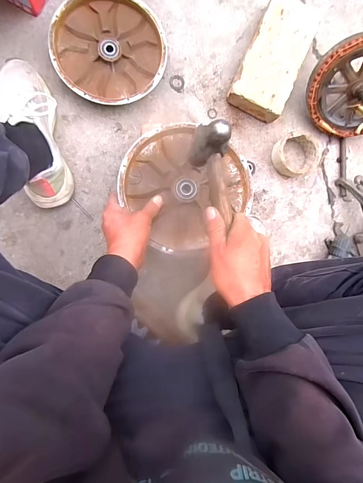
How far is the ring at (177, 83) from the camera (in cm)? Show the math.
Edge pixels: (177, 74), (177, 92)
True size ≈ 3.9 cm
Size in the image = 92 - 74 = 18 px
Focal length ≈ 320 px
Depth = focal length × true size / size in the image = 320 × 3.9 / 18 = 69.3 cm
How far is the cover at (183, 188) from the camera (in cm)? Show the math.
Edge pixels: (131, 146), (207, 245)
True size ≈ 20.5 cm
Size in the image = √((207 - 131)² + (245 - 146)²) = 125 px
Depth = focal length × true size / size in the image = 320 × 20.5 / 125 = 52.5 cm
